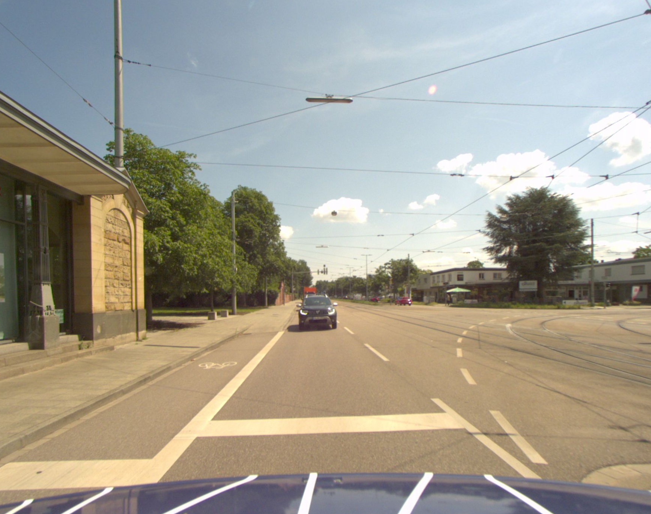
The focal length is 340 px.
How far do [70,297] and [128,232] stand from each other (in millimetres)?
3026

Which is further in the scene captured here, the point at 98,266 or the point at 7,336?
the point at 98,266

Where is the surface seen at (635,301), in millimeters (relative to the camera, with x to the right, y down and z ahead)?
(42605, 6292, 48091)

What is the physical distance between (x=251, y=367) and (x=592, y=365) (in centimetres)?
808

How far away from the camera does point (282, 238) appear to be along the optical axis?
43.9m

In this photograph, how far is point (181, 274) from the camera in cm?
1692

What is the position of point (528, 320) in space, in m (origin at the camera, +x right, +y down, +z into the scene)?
(12.47, 4.03, 21.15)

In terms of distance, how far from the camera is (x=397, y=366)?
7.70 m

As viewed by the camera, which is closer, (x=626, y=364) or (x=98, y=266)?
(x=626, y=364)

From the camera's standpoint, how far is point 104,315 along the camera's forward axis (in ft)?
30.6

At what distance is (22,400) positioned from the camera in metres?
5.01

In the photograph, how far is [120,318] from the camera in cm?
1008

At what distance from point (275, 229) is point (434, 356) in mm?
32982

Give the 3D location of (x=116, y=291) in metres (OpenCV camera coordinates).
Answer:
(-6.36, 1.05, 10.08)

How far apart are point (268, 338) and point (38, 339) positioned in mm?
7923

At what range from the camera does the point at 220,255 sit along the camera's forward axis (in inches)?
686

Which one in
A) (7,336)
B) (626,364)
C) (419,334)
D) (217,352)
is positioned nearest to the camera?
(7,336)

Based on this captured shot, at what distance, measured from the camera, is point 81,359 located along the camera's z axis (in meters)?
7.63

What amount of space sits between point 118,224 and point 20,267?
3.46 m

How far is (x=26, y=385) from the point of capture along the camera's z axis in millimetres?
5804

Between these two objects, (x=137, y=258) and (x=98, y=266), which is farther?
(x=137, y=258)

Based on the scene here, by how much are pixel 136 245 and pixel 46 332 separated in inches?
184

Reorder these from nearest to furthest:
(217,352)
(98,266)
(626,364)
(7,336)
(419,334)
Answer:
(7,336), (626,364), (98,266), (217,352), (419,334)
